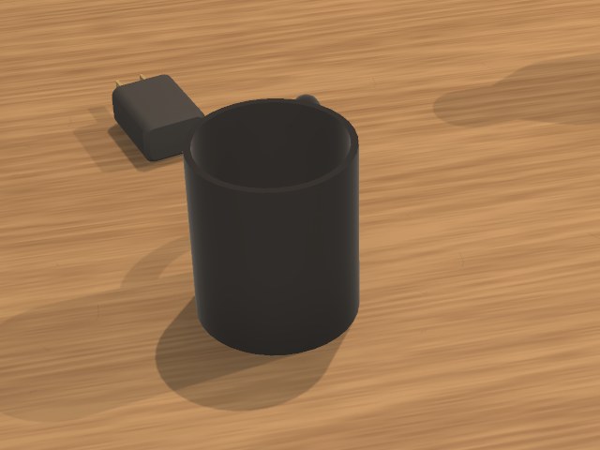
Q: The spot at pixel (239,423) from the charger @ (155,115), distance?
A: 19.3 centimetres
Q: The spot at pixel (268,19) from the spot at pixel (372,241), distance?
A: 21.5 centimetres
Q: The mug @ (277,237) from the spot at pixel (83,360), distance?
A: 9.7 centimetres
